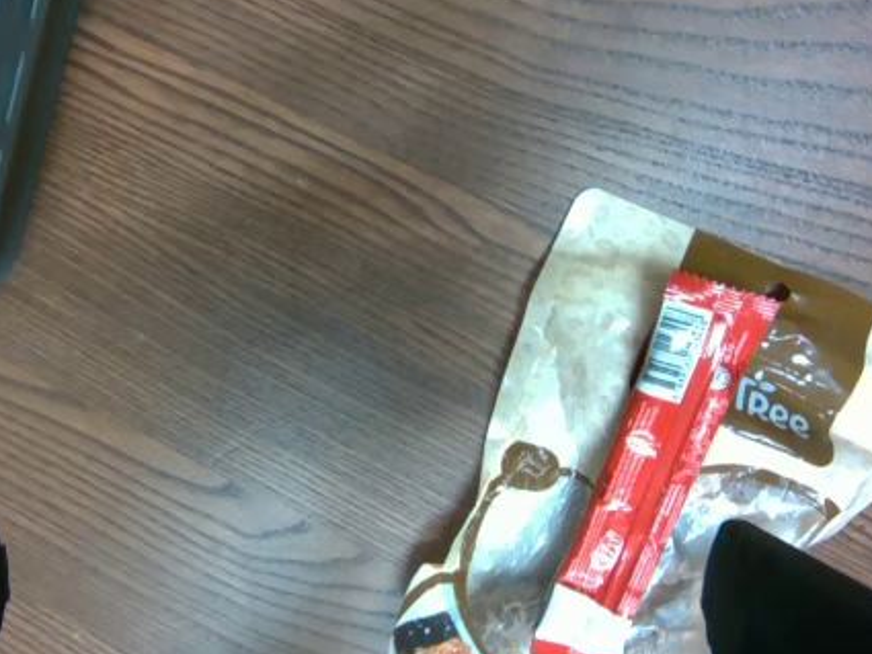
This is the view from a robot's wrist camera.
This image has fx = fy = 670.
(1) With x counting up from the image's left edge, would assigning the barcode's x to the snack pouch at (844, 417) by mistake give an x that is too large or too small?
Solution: Too small.
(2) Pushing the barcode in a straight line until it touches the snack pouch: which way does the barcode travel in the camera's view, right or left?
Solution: Right.
